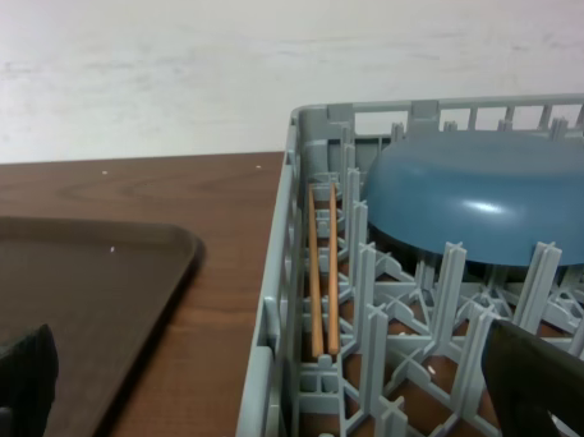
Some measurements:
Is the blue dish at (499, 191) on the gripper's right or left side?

right

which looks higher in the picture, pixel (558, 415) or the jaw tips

the jaw tips

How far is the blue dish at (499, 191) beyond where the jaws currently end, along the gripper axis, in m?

0.177 metres

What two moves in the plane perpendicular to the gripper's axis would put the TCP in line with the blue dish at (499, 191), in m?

0.146 metres to the right and 0.031 metres down

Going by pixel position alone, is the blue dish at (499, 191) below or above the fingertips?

above

